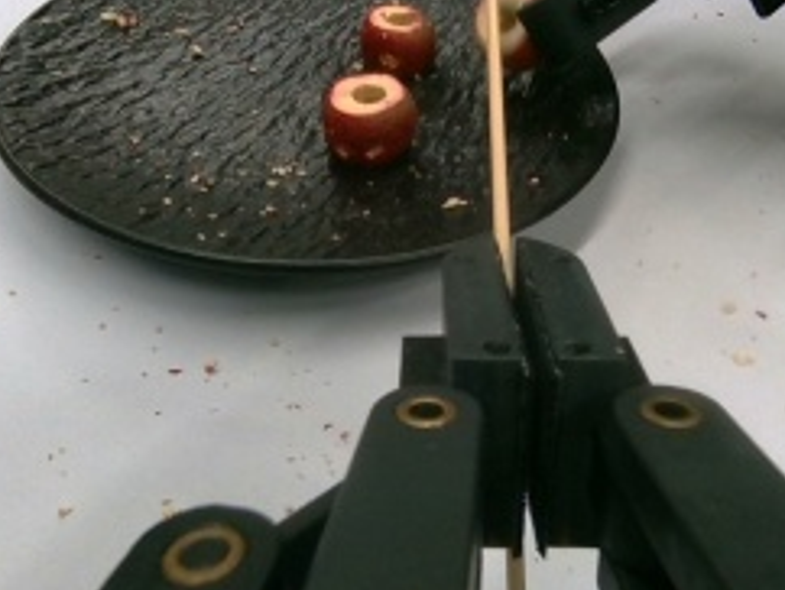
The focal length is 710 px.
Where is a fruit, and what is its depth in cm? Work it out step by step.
Position in the image: (371, 105)
Opposite edges: (326, 119), (416, 119)
Span in pixels = 416 - 326 = 90 px
Real span ≈ 2.8 cm
Distance from the camera = focal length · real span / span in pixels = 710 · 2.8 / 90 = 22.1 cm
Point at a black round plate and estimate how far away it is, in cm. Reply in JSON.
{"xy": [160, 79], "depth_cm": 24.8}
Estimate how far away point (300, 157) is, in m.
0.225
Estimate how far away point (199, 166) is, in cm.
21.3
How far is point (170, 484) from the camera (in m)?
0.154
